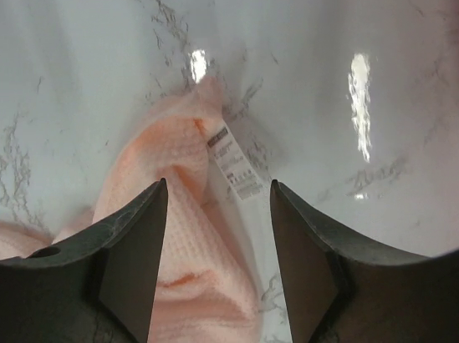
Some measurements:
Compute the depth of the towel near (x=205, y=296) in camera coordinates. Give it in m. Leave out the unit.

0.242

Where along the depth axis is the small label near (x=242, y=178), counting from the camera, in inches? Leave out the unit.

7.5

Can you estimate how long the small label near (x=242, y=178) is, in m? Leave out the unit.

0.043

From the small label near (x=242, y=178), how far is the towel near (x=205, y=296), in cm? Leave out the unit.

10.9

